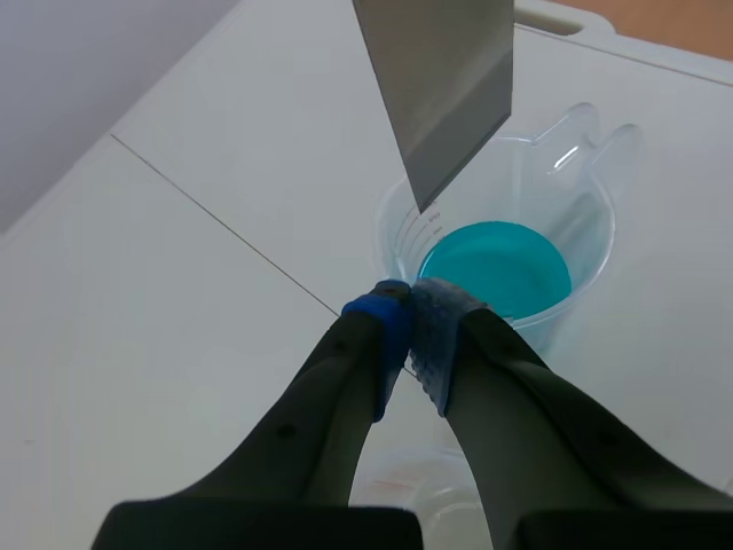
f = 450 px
The image puts the point at (x=330, y=479) at a depth of 7.2 centimetres.
The point at (x=667, y=371) sits 21.8 centimetres from the camera.
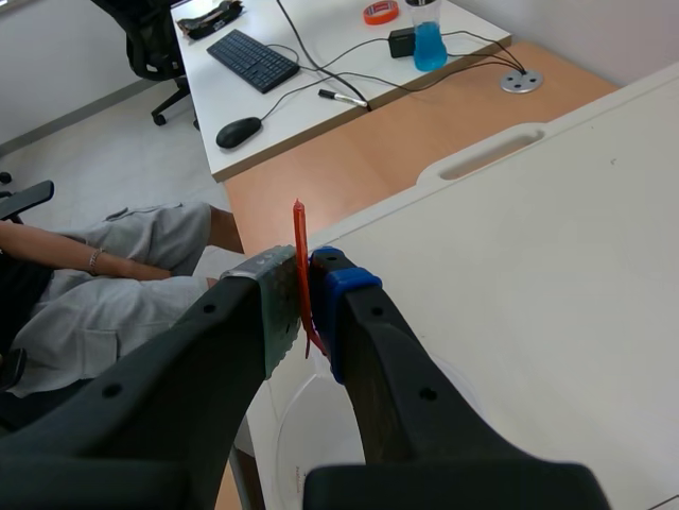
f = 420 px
The image puts the thin orange handle at (x=302, y=266) at a depth of 12.2 centimetres.
The point at (x=117, y=171) sits 236.4 centimetres from the camera.
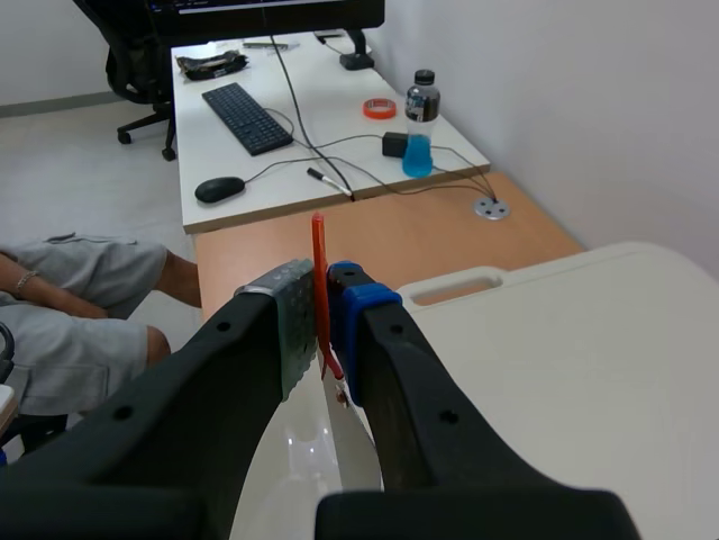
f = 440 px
The image puts the mouse at (x=219, y=189) at a depth of 92.3 centimetres.
The keyboard at (x=245, y=115) sits 117.1 centimetres from the camera.
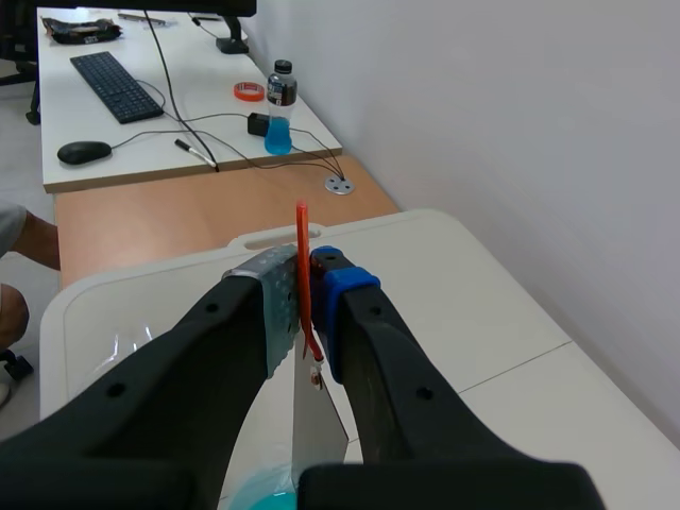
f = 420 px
The image puts the orange handle at (x=305, y=278) at a depth of 12.1 centimetres.
The keyboard at (x=118, y=84) sits 113.5 centimetres from the camera.
